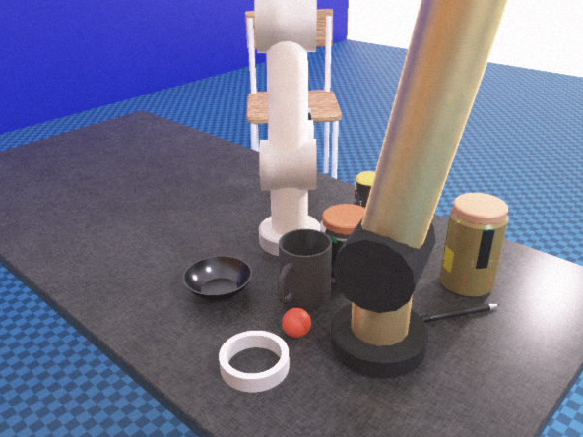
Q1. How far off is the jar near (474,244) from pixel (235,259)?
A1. 38.7 cm

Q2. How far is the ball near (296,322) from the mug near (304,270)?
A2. 8.4 cm

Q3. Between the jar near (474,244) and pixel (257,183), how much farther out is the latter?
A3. 43.9 cm

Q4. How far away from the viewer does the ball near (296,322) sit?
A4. 78.0 cm

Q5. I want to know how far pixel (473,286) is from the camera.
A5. 86.5 cm

